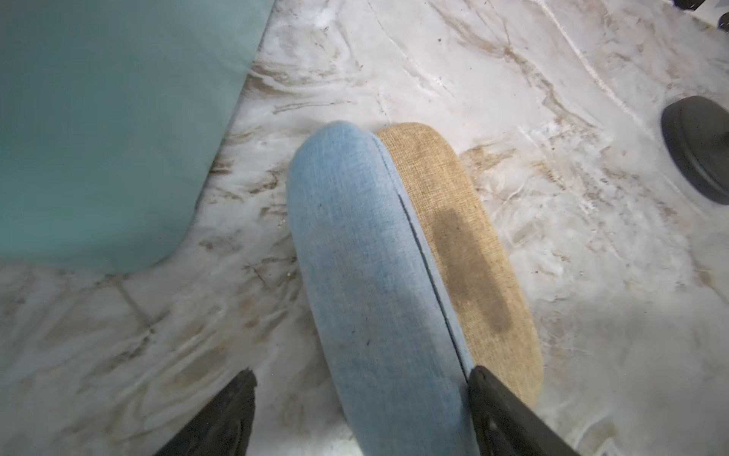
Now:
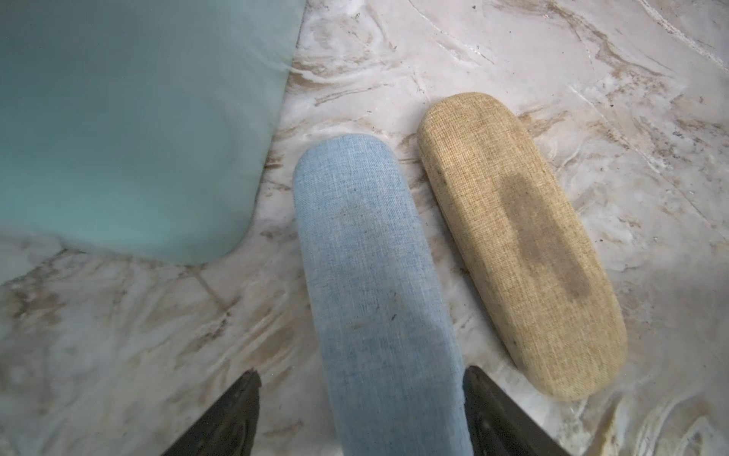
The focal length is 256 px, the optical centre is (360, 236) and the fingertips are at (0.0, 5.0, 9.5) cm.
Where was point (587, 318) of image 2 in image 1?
[507, 352]
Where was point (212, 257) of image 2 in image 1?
[139, 265]
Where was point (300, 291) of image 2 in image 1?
[239, 308]
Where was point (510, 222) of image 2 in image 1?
[440, 258]
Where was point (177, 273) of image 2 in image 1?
[93, 281]
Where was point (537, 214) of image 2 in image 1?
[467, 250]
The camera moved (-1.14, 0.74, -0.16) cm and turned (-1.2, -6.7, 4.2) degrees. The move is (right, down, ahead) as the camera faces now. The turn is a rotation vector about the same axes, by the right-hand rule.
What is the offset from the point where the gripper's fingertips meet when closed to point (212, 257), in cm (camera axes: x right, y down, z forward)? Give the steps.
In image 1: (139, 265)
Lens distortion: small
Without the rotation = (139, 265) rotated by (1.2, 6.7, -4.2) degrees = (189, 271)
Disparity in x = 189 − 212 = -23 px
Pixels from centre = 189 − 360 = -171 px
Depth = (focal length × move right − pixels from centre × move ahead) ÷ disparity = (256 × (-1.14) − (-171) × (-0.16)) ÷ (-23) = (-291.84 − 27.36) ÷ (-23) = -319.2 ÷ (-23) = 13.9 cm
Right of the camera = (x − centre x) × depth ÷ focal length = (212 − 360) × 13.9 ÷ 256 = -8.0 cm
Down from the camera = (y − centre y) × depth ÷ focal length = (257 − 236) × 13.9 ÷ 256 = 1.1 cm
Offset = (right, down, depth) − fingertips = (-8.0, 1.1, 13.9) − (0.0, 5.0, 9.5) = (-8.0, -3.9, 4.4) cm
Between the fingers? no
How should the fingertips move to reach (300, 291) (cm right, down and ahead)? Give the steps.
In image 1: (239, 308)
Lens distortion: small
Without the rotation = (239, 308) rotated by (1.2, 6.7, -4.2) degrees = (279, 306)
Disparity in x = 279 − 300 = -21 px
Pixels from centre = 279 − 360 = -81 px
Depth = (focal length × move right − pixels from centre × move ahead) ÷ disparity = (256 × (-1.14) − (-81) × (-0.16)) ÷ (-21) = (-291.84 − 12.96) ÷ (-21) = -304.8 ÷ (-21) = 14.5 cm
Right of the camera ≈ -3.4 cm
Down from the camera ≈ 2.9 cm
Offset = (right, down, depth) − fingertips = (-3.4, 2.9, 14.5) − (0.0, 5.0, 9.5) = (-3.4, -2.1, 5.0) cm
Between the fingers? no
